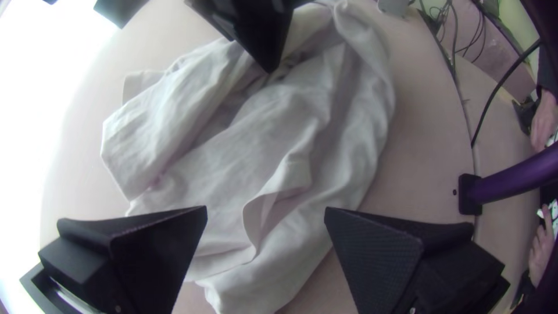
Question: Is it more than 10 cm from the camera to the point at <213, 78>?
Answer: yes

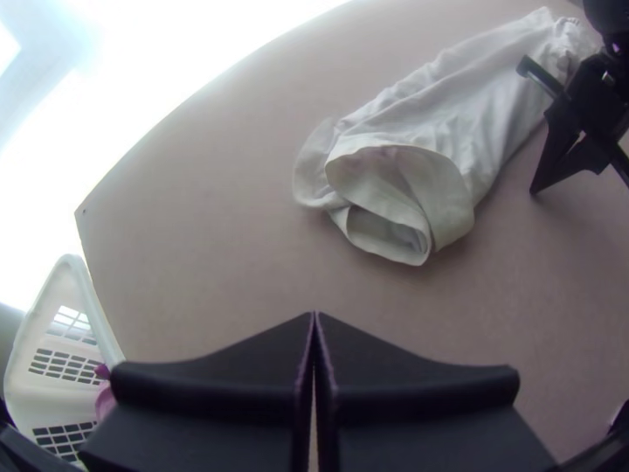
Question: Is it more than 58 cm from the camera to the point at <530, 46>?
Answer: no

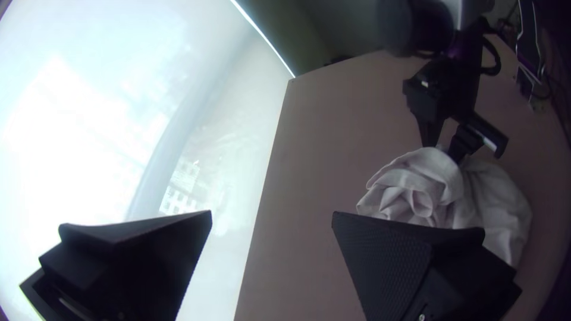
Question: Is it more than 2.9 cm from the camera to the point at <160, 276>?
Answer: yes

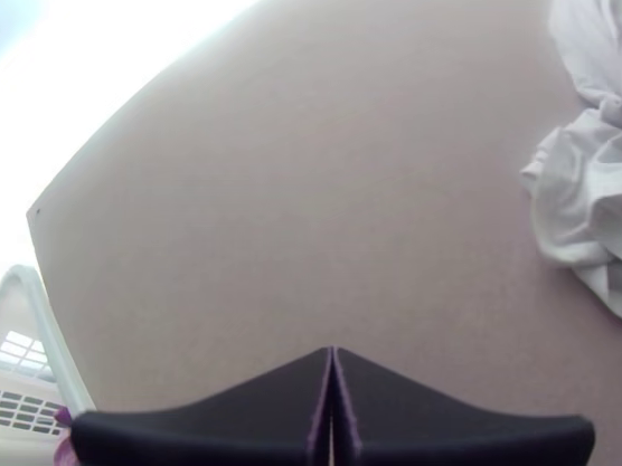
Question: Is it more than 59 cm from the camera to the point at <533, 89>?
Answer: no

